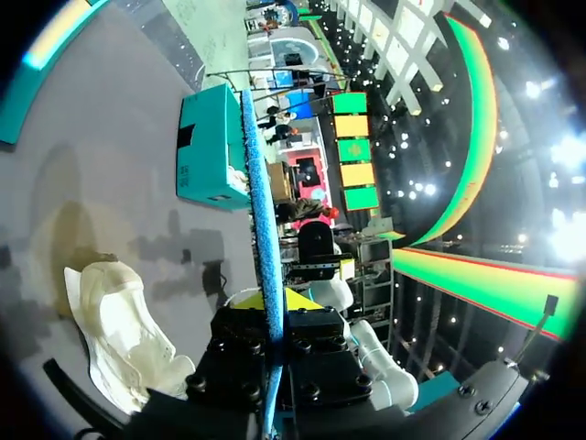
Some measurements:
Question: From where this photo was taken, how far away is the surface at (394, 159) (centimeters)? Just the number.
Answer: 612.5

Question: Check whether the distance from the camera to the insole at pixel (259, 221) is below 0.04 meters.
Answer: No

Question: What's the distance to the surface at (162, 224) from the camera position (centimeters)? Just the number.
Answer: 34.8

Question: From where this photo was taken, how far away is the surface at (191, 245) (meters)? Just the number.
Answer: 0.454

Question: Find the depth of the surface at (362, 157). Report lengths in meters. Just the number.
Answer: 6.812

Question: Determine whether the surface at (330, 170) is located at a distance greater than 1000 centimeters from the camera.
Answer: No

